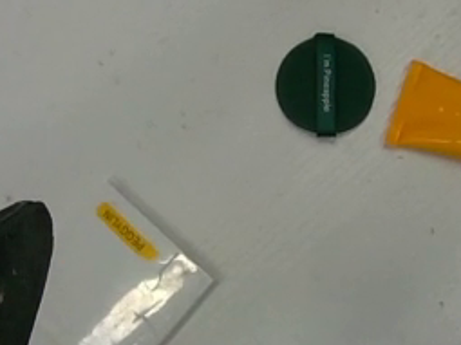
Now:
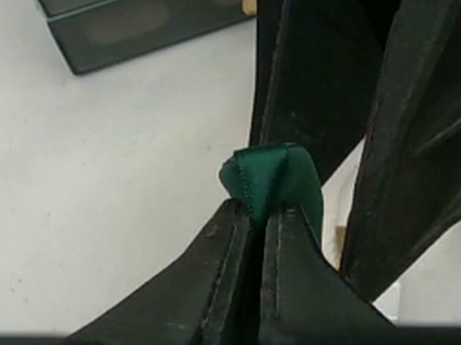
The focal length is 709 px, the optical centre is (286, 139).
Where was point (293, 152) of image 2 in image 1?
moved
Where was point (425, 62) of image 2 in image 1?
moved
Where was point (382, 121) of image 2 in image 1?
moved
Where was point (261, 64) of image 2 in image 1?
moved
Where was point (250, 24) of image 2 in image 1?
out of view
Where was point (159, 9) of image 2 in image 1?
out of view
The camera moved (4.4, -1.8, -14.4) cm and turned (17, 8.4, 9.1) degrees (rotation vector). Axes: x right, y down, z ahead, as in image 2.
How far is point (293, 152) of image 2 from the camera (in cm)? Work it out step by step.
Same point in image 1: it moved, so can't triangulate
Depth ~ 13.6 cm
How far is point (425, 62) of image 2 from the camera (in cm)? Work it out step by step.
Same point in image 1: it moved, so can't triangulate
Depth ~ 14.8 cm
